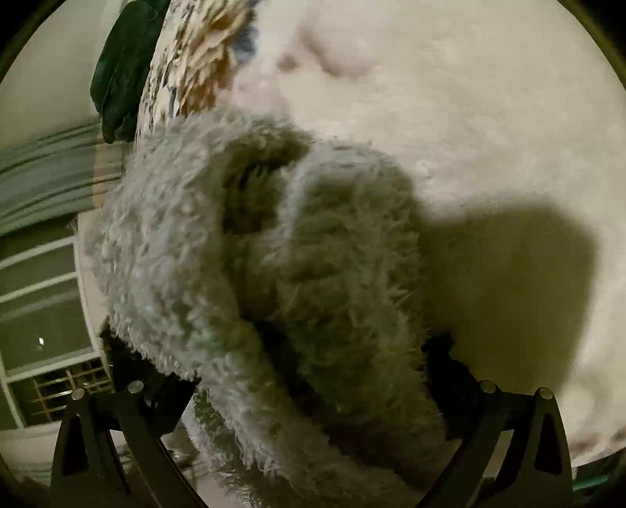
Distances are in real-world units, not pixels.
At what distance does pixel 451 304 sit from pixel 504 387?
3.5 cm

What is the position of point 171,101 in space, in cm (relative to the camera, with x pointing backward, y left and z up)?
(-20.0, 16.7, 19.5)

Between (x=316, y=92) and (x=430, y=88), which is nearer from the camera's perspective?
(x=430, y=88)

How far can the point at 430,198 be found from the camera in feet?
0.189

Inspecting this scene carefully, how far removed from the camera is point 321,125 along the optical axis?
0.071 m

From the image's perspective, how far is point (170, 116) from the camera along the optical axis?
207 mm

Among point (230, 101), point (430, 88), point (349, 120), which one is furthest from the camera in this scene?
point (230, 101)

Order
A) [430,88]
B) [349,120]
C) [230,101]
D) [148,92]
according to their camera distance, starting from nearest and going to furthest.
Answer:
[430,88] → [349,120] → [230,101] → [148,92]

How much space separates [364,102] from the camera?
2.29 inches

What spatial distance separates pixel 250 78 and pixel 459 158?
9.9 cm

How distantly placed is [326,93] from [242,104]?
54 mm

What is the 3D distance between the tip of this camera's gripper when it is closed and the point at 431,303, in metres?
0.077

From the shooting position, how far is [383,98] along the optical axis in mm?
54

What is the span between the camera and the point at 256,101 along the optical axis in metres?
0.089

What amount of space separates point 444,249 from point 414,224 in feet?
0.035

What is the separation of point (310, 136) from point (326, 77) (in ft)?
0.075

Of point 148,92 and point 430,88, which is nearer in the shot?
point 430,88

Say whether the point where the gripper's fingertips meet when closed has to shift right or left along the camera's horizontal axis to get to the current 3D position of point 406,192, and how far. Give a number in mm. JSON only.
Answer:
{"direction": "right", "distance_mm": 24}

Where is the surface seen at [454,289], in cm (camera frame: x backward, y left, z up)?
(-5.8, -3.9, -0.6)

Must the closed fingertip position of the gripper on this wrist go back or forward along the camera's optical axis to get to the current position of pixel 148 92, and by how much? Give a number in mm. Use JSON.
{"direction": "forward", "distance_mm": 337}

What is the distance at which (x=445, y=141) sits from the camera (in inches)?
1.90

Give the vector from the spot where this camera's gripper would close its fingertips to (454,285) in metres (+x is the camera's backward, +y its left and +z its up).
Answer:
(0.071, -0.038, 0.031)

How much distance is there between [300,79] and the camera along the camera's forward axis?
6.9 cm

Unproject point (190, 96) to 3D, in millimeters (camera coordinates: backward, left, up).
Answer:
(-150, 105, 146)

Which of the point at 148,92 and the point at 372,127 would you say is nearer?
the point at 372,127

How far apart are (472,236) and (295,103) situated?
2.92 inches

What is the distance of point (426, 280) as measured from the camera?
6.4 centimetres
